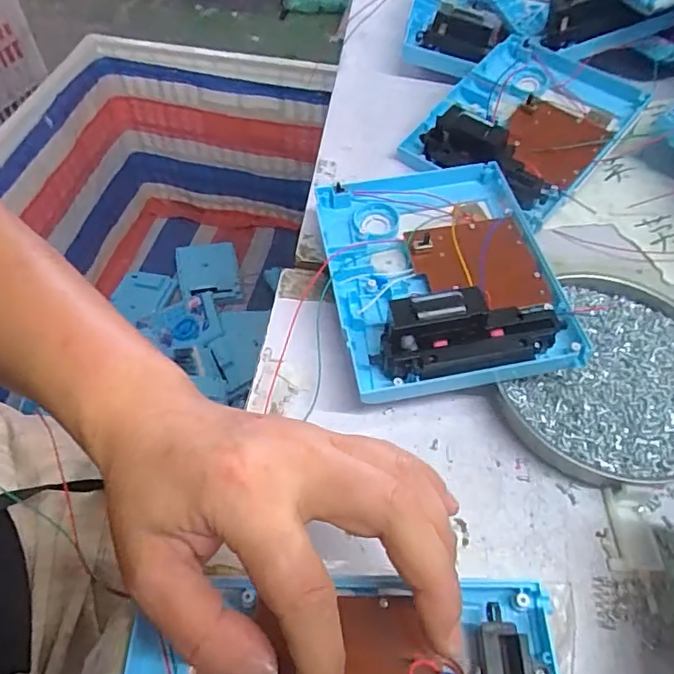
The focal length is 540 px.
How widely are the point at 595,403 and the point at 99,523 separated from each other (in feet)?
1.048

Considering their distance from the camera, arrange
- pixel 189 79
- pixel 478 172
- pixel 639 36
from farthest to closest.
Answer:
pixel 189 79 > pixel 639 36 > pixel 478 172

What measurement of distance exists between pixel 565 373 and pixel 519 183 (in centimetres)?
15.0

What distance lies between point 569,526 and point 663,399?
0.094 metres

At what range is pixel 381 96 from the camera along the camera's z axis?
500 millimetres

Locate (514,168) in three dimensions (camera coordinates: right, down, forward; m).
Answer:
(0.130, -0.123, 0.395)

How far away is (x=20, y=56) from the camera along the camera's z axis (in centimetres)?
144.4

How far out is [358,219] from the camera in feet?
1.244

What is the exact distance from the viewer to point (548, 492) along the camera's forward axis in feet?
0.977

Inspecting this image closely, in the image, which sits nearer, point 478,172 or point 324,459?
point 324,459

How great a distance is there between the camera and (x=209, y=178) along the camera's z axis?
4.082ft

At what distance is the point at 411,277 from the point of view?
33.7 cm

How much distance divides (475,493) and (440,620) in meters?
0.131

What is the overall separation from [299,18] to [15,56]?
3.356 ft

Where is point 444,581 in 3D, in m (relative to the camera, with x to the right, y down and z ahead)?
(0.035, 0.079, 0.176)

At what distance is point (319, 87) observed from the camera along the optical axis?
1.002 meters

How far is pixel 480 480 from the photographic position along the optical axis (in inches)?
11.90

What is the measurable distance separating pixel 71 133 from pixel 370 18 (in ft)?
2.524

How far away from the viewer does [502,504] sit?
295 mm

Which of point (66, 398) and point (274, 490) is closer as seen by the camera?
point (274, 490)

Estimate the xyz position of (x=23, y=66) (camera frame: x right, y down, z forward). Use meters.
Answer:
(-0.857, -0.740, 1.461)

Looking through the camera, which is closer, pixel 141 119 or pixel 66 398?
pixel 66 398

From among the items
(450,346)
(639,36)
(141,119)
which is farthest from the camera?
(141,119)
